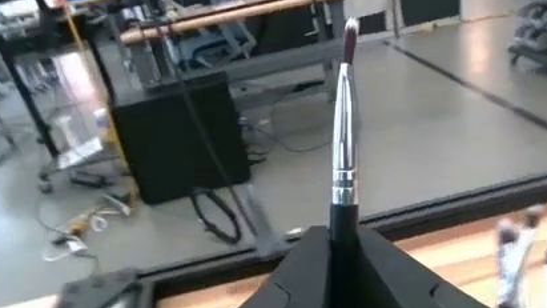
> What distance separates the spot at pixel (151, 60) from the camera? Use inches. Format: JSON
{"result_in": 97.7}
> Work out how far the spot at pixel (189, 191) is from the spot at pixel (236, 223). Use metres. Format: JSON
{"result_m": 0.459}
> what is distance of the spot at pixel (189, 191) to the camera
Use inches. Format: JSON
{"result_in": 89.3}
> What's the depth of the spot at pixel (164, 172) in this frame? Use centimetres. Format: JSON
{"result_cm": 219.8}
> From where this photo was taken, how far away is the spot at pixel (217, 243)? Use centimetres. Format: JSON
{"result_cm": 185.0}
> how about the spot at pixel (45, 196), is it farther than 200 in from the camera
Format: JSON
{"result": false}
